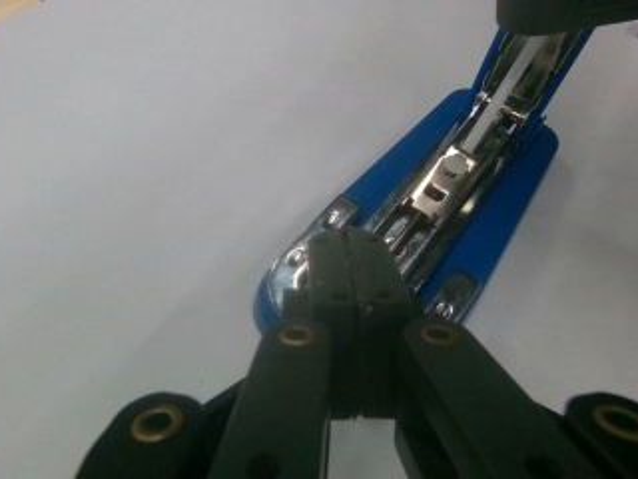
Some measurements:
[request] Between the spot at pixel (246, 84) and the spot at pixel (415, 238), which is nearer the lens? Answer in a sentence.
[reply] The nearer to the camera, of the spot at pixel (415, 238) and the spot at pixel (246, 84), is the spot at pixel (415, 238).
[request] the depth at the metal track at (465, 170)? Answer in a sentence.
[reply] The depth of the metal track at (465, 170) is 0.137 m.
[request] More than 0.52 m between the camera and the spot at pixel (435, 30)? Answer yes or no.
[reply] no
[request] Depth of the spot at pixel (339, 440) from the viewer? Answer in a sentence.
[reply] The spot at pixel (339, 440) sits 0.121 m from the camera.
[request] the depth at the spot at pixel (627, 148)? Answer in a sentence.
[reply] Looking through the camera, the spot at pixel (627, 148) is about 0.188 m away.
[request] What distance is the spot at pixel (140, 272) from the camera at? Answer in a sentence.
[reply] In camera coordinates, the spot at pixel (140, 272) has a depth of 0.143 m.
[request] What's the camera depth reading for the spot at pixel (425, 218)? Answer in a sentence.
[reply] Relative to the camera, the spot at pixel (425, 218) sits at a depth of 0.130 m.
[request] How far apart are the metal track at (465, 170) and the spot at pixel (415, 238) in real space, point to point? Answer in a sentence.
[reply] The distance separating the metal track at (465, 170) and the spot at pixel (415, 238) is roughly 0.030 m.
